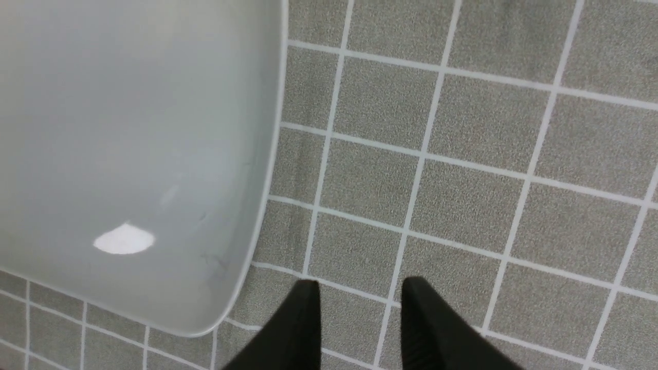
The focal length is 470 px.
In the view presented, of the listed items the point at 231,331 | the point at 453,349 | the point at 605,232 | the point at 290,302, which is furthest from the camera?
the point at 231,331

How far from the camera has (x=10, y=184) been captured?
30.2 centimetres

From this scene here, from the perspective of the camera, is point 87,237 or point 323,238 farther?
point 87,237

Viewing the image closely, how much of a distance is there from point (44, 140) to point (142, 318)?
0.414ft

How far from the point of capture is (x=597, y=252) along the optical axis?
0.690 feet

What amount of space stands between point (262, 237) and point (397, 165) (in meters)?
0.086

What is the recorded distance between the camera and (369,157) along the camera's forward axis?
0.768 ft

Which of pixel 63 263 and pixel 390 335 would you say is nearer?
pixel 390 335

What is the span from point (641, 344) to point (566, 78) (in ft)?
0.409

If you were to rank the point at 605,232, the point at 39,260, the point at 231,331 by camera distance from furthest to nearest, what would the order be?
1. the point at 39,260
2. the point at 231,331
3. the point at 605,232

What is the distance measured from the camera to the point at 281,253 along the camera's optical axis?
260 millimetres

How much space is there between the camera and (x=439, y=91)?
0.217 metres

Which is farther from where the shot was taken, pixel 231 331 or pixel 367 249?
pixel 231 331

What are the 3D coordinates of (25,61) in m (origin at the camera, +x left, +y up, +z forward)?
(0.189, 0.080, 0.282)

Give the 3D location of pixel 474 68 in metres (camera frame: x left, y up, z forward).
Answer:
(-0.061, 0.057, 0.211)

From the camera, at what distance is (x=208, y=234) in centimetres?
26.4

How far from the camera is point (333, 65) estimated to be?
0.231 m

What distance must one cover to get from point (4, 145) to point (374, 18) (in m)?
0.248

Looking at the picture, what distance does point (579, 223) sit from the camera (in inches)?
8.27

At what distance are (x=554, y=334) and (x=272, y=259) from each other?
0.148 metres

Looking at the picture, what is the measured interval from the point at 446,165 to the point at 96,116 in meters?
0.202

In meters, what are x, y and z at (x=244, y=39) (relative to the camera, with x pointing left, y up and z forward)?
(0.047, 0.077, 0.234)

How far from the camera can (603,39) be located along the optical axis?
19.3cm
